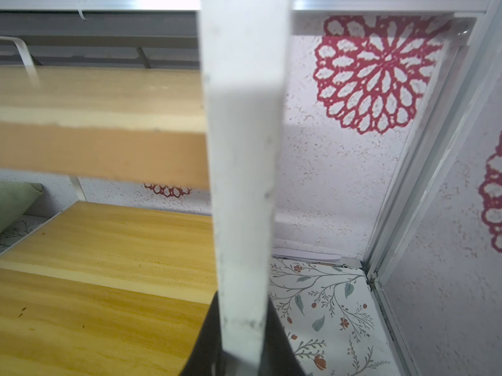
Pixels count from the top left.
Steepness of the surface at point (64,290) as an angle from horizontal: 11°
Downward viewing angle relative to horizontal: 32°
